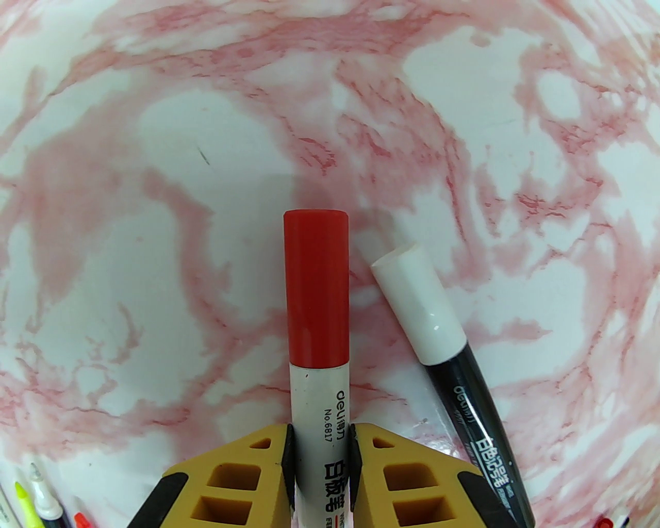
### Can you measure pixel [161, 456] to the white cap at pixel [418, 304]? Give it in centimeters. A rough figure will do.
9 cm.

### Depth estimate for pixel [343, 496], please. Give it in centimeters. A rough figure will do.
8 cm.

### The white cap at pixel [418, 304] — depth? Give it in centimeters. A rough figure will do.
9 cm.

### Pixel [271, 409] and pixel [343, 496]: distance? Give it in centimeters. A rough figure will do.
3 cm.

